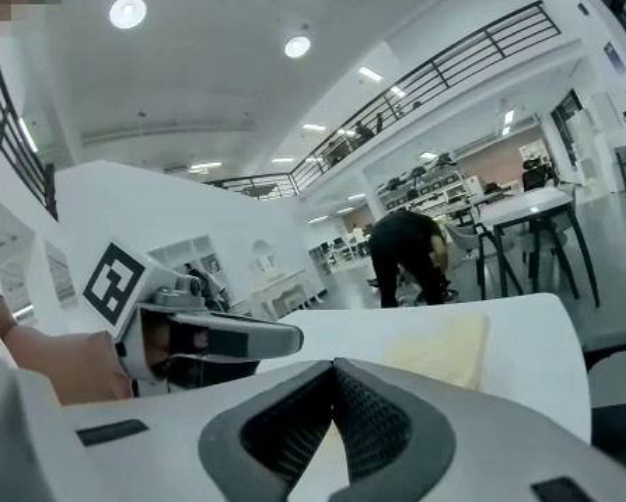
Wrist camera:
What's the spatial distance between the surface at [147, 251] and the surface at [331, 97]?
around 7.16 m
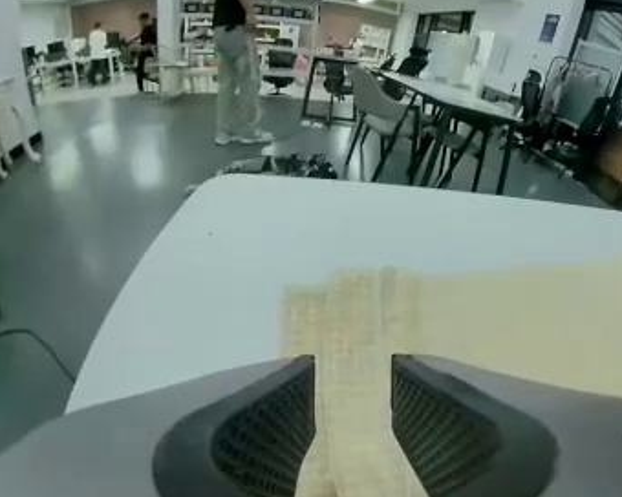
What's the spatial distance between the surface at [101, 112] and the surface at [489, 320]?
around 4.63 m
